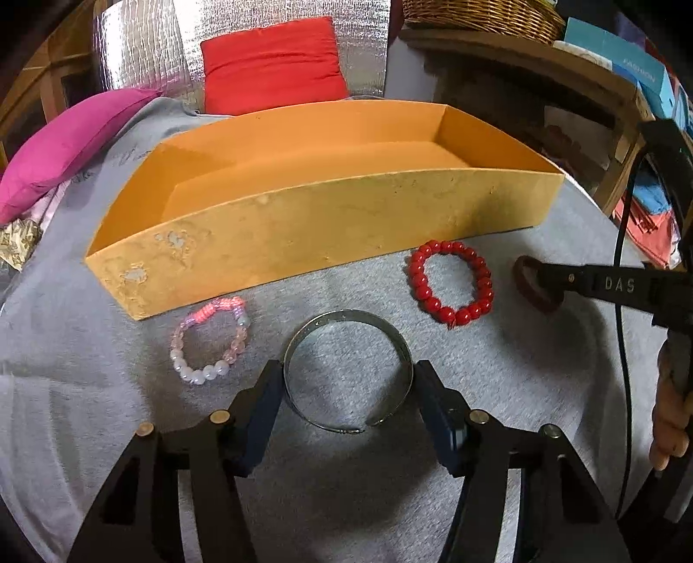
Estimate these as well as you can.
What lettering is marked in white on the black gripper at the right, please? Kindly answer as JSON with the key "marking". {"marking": "DAS"}
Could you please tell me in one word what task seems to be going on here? Sorting
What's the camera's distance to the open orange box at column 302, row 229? about 13 cm
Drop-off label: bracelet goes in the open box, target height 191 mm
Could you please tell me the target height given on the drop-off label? The target height on the label is 191 mm.
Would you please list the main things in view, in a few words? Bracelets, metal bangle, open box, cushions, grippers, basket
